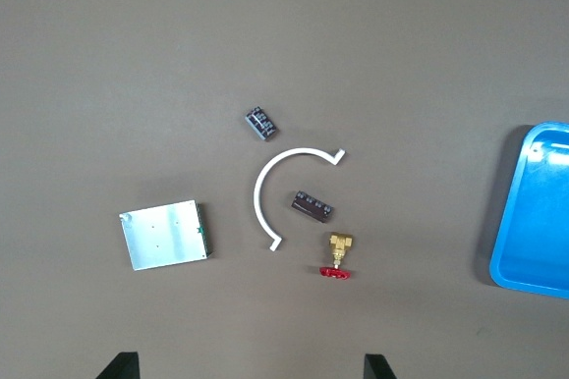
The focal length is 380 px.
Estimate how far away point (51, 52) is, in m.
0.623
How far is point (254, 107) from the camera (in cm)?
61.9
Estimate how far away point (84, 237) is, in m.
0.673
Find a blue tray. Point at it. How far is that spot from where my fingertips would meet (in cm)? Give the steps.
Where the fingertips would meet: at (251, 374), depth ≈ 16.4 cm
Blue tray: at (540, 253), depth ≈ 62.7 cm
Forward = object depth − fingertip depth = 62.7 − 16.4 = 46.3 cm
Right of the fingertips ≈ 45.0 cm
Down from the fingertips ≈ -2.4 cm
Total distance = √(forward² + right² + down²) = √(46.3² + 45.0² + (-2.4)²) = 64.6 cm
